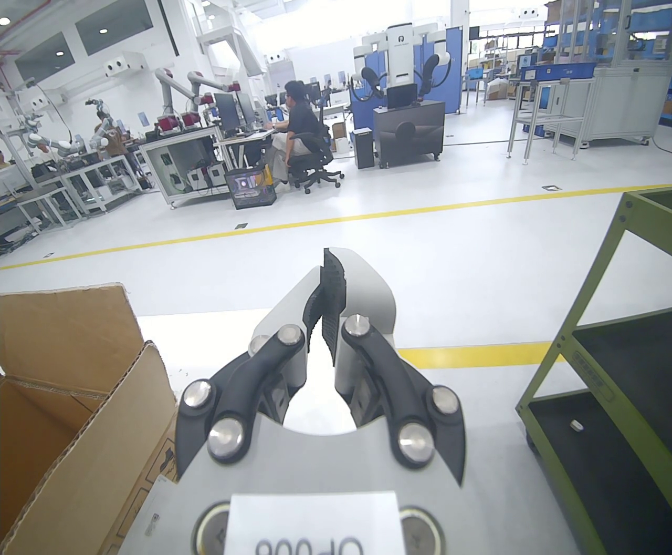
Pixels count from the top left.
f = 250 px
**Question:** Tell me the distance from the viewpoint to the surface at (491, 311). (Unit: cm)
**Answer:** 118.7 cm.

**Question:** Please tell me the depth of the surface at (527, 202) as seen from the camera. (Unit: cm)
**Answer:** Its depth is about 195.7 cm.

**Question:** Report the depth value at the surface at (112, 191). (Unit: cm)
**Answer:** Around 434.0 cm.

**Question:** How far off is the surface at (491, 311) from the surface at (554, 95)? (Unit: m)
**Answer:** About 3.609 m, straight-line.

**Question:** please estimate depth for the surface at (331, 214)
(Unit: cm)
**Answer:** Looks like 241.2 cm.

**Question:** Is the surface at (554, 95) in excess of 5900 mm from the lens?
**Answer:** No.

